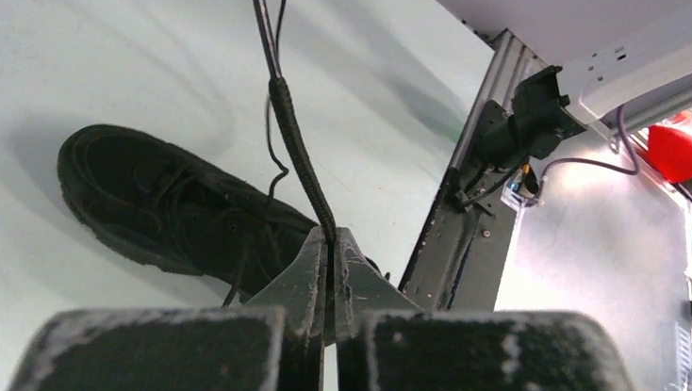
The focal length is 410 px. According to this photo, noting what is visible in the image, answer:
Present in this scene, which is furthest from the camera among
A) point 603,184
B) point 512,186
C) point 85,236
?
point 603,184

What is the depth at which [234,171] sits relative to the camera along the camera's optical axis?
0.414 metres

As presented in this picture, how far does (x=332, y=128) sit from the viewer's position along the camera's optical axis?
49.1 cm

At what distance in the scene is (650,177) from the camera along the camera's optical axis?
81.0 centimetres

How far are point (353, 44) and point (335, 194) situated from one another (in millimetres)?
235

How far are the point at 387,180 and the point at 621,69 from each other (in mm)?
270

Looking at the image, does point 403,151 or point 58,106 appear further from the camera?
point 403,151

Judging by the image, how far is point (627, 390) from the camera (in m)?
0.032

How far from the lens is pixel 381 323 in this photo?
0.034 metres

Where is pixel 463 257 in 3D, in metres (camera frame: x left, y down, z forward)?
(-0.146, 0.077, 0.508)

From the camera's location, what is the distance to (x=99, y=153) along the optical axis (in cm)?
30.1

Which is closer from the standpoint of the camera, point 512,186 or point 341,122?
point 341,122

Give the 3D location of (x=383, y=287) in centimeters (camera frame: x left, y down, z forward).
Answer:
(-0.8, 2.0, 8.9)

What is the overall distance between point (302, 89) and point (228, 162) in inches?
5.50

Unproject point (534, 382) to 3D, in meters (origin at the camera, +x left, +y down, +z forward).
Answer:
(-0.014, 0.014, 0.031)

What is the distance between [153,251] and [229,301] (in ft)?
0.276

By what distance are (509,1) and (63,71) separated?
27.71 inches

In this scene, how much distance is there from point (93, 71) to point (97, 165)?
14.3 cm

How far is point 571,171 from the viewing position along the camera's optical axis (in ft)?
2.266

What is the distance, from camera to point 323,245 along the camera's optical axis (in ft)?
0.392

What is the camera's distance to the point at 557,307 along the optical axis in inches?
21.71

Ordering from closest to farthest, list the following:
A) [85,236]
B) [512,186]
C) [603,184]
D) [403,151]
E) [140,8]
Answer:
[85,236]
[140,8]
[403,151]
[512,186]
[603,184]

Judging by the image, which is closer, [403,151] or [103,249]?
[103,249]
